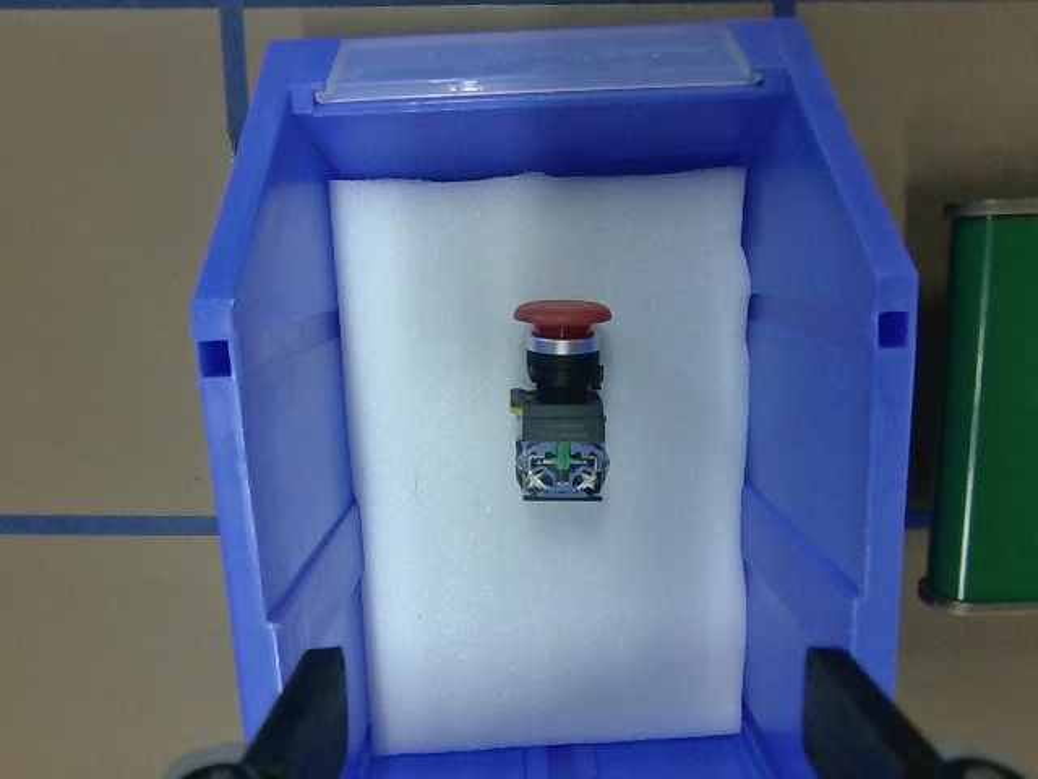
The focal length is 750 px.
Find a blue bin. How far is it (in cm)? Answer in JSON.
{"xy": [831, 331], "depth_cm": 23.8}
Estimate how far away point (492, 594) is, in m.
0.337
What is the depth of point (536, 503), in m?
0.331
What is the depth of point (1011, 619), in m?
0.376
